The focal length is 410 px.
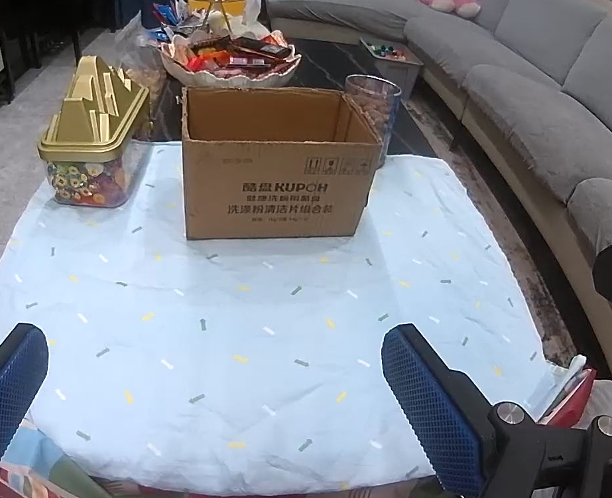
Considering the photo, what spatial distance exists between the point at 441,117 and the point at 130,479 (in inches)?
76.67

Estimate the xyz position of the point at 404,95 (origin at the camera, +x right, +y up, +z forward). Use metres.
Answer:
(0.529, 0.753, 1.931)

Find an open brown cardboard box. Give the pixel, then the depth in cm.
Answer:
(276, 165), 45.3 cm

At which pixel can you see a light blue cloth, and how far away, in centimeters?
(253, 325), 44.4 centimeters

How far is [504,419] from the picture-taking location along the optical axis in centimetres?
7.6

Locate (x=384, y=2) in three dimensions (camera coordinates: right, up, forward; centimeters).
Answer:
(50.4, 132.0, 193.4)

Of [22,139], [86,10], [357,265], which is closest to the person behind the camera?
[357,265]

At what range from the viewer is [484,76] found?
130.6cm

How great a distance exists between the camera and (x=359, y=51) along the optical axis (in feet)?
3.97

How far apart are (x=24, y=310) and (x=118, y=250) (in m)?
0.14

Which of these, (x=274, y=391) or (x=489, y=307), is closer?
(x=274, y=391)

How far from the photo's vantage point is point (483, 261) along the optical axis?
1.903ft

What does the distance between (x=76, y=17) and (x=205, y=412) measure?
7.280 feet

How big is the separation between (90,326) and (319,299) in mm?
265

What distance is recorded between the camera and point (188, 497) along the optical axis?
0.38 metres

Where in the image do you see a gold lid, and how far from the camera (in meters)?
(94,141), 0.459 meters

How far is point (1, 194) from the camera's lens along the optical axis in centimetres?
105.0

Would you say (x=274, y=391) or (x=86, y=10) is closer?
(x=274, y=391)

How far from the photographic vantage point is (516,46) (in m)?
1.77

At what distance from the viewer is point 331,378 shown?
0.41 m
